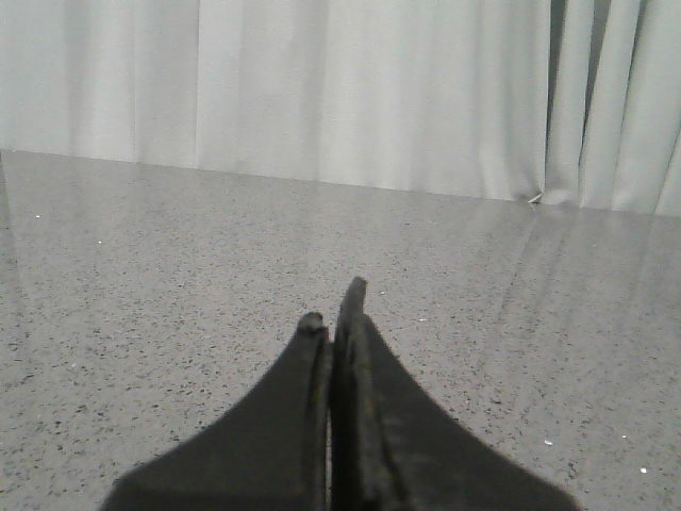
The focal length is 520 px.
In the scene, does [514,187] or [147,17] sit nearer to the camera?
[147,17]

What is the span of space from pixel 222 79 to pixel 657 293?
589mm

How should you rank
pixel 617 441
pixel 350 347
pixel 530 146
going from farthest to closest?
pixel 530 146
pixel 617 441
pixel 350 347

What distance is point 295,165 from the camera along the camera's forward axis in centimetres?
78.2

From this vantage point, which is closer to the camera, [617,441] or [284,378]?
[284,378]

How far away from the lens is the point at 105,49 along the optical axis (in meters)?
0.726

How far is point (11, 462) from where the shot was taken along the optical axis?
0.713 ft

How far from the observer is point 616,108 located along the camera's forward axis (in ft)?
2.487

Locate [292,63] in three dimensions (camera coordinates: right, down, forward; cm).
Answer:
(-6.9, -23.5, 73.1)

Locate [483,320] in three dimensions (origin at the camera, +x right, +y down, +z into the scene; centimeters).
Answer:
(10.6, 6.7, 39.1)

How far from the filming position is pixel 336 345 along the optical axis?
11.4 cm

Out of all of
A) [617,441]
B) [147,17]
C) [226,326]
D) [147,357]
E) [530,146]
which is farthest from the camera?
[530,146]

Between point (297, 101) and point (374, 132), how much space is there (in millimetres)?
119

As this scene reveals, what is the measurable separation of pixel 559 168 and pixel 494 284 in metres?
0.394

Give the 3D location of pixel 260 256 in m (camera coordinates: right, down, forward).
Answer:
(-0.074, 0.022, 0.473)

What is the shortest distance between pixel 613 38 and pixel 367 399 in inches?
31.69

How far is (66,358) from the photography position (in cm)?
29.3

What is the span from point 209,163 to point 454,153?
1.201ft

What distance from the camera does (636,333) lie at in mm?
396

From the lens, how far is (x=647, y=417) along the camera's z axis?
0.293 metres

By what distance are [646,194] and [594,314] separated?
18.56 inches

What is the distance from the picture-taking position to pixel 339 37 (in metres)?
0.721

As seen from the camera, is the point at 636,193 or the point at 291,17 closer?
the point at 291,17
